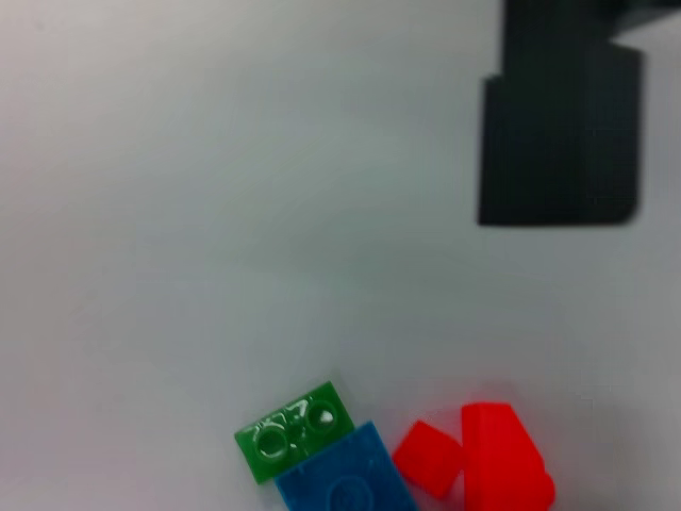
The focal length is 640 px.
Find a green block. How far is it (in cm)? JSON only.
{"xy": [293, 441], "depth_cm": 18.7}
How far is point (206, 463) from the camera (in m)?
0.187
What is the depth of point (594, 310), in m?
0.215
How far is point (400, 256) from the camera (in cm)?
21.1
